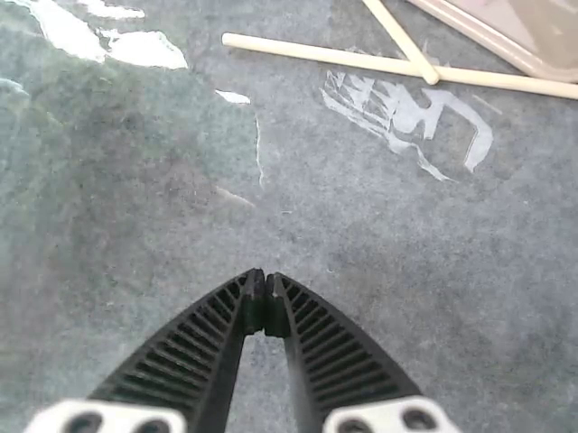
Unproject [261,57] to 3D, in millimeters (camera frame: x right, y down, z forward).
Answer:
(-11, -72, 193)

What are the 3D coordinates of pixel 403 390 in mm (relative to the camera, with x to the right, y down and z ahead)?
(24, 36, 84)

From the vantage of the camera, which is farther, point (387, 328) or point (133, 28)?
point (133, 28)

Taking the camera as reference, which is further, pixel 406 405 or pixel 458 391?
pixel 458 391

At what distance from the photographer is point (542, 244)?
0.16 m

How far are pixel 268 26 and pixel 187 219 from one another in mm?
99

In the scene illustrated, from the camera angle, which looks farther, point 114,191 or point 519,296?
point 114,191

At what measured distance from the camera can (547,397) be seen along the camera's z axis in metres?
0.15

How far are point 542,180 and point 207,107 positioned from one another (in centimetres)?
14.5

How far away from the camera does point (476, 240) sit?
162mm

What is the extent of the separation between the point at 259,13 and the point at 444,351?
0.559ft

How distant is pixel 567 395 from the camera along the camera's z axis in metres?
0.15

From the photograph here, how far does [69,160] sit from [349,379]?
0.17 meters

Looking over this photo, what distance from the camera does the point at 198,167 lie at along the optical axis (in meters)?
0.18

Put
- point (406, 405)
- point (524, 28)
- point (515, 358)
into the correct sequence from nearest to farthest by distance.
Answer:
point (406, 405)
point (515, 358)
point (524, 28)

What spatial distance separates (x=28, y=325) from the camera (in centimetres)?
18.0

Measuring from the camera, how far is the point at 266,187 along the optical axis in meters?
0.18

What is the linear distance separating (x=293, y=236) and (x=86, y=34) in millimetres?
150

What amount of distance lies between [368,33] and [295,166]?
71 mm

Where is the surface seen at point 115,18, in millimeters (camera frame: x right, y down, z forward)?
(-86, -98, 209)

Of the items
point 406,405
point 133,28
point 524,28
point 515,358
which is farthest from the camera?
point 133,28

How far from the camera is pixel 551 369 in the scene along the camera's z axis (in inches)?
5.86

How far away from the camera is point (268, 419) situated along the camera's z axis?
0.16 meters
